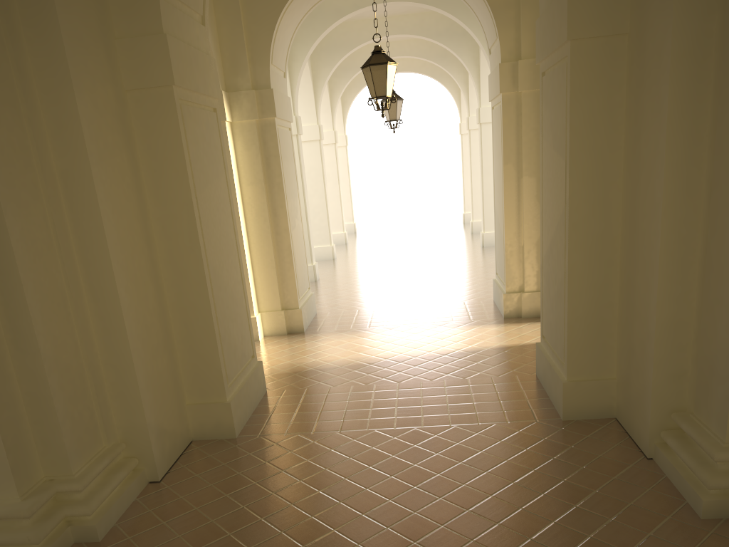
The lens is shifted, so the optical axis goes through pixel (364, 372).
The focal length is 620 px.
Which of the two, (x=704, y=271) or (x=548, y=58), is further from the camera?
(x=548, y=58)

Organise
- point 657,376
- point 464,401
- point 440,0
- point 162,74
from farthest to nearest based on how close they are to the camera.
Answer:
point 440,0 → point 464,401 → point 162,74 → point 657,376

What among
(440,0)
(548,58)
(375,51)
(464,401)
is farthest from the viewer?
(440,0)

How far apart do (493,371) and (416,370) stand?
1049 mm

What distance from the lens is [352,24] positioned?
57.8 ft

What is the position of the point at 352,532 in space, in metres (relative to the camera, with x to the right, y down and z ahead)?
(-0.10, 1.25, 4.88)

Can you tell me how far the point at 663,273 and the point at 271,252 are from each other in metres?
7.00

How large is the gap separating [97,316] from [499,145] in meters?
7.40

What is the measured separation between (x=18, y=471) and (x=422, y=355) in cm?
567

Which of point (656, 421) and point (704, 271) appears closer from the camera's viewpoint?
point (704, 271)

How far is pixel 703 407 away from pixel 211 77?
5913 mm

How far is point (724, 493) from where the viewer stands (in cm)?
463

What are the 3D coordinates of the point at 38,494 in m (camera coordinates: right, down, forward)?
(-2.58, 0.96, 4.93)

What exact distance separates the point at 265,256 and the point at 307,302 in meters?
1.33

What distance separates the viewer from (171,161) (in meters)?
6.01

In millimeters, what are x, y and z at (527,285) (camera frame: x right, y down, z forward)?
(2738, -1476, 10494)

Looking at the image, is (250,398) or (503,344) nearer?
(250,398)

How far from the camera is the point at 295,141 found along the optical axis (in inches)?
593

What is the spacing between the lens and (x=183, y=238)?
6244 millimetres

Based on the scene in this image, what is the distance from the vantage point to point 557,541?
4.52m

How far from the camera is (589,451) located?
5.79 meters

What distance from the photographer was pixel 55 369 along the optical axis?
502 cm

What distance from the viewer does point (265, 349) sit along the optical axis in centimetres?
1026
